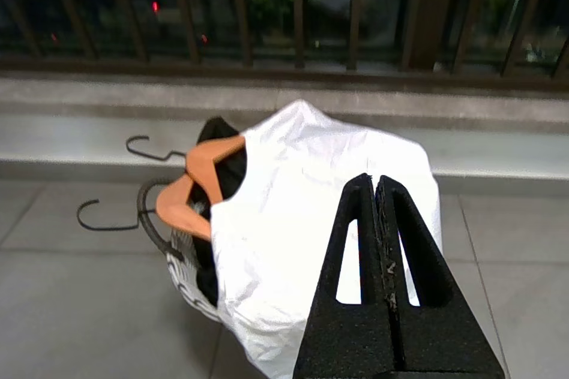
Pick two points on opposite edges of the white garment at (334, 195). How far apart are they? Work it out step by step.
Physical size ≈ 35.0 cm
Opposite edges: (217, 302), (399, 138)
Apparent size = √((399 - 217)² + (302 - 138)²) = 245 px
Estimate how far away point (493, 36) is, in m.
0.905
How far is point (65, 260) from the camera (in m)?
0.913
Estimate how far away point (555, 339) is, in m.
0.820
